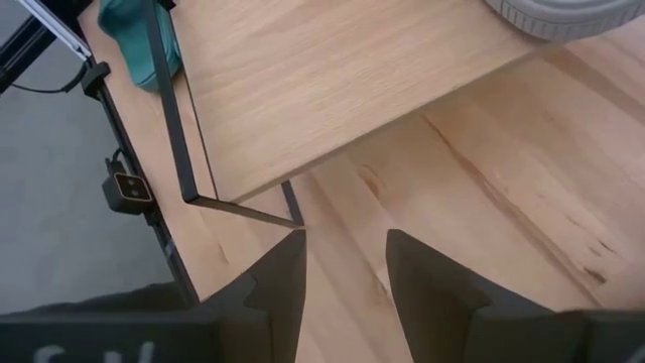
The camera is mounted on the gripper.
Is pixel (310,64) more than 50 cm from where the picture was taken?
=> no
